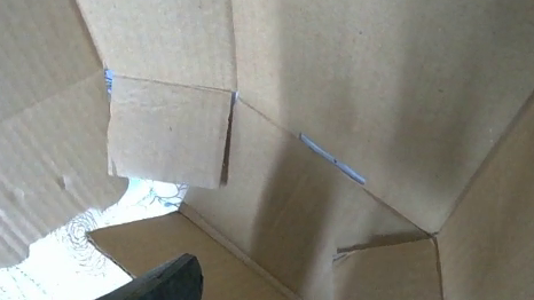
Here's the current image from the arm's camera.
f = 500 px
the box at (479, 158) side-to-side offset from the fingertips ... Right 0.04 m.
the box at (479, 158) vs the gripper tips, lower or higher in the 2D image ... Higher.
